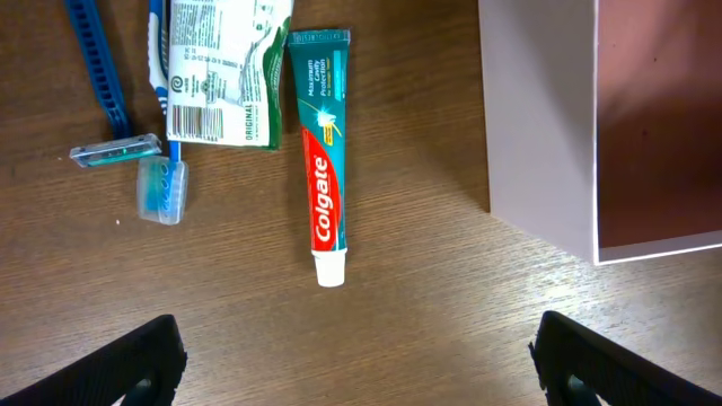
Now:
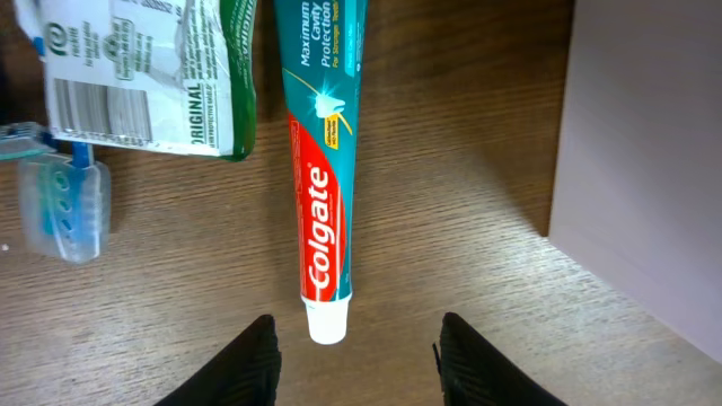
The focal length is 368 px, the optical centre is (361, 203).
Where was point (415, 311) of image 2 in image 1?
[397, 273]
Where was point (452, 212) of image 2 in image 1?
[417, 194]
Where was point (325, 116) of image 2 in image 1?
[324, 125]
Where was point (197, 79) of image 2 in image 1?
[250, 101]
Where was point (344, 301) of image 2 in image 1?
[342, 252]
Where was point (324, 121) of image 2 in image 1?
[323, 128]
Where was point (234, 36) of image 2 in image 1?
[269, 80]
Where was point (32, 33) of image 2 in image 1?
[156, 84]
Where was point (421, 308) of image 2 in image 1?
[401, 270]
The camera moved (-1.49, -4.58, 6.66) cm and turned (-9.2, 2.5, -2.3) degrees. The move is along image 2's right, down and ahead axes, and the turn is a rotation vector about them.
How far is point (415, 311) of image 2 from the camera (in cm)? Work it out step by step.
Match in image 1: (397, 273)
Lens distortion: small
With the camera's turn undone = (397, 273) rotated by (9.2, -2.5, 2.3) degrees = (379, 214)
Parallax in y = 214 - 311 = -97 px
Pixels from centre = 214 - 203 = 11 px
Depth = (focal length · move down - pixels from centre · move ahead) / parallax = (368 · (-4.58) - 11 · 6.66) / (-97) = (-1685.44 - 73.26) / (-97) = -1758.7 / (-97) = 18.1 cm
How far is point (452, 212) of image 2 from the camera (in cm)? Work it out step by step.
Match in image 1: (417, 194)
Lens distortion: small
With the camera's turn undone = (417, 194) rotated by (9.2, -2.5, 2.3) degrees = (403, 136)
Parallax in y = 136 - 212 = -76 px
Pixels from centre = 136 - 203 = -67 px
Depth = (focal length · move down - pixels from centre · move ahead) / parallax = (368 · (-4.58) - (-67) · 6.66) / (-76) = (-1685.44 - (-446.22)) / (-76) = -1239.22 / (-76) = 16.3 cm
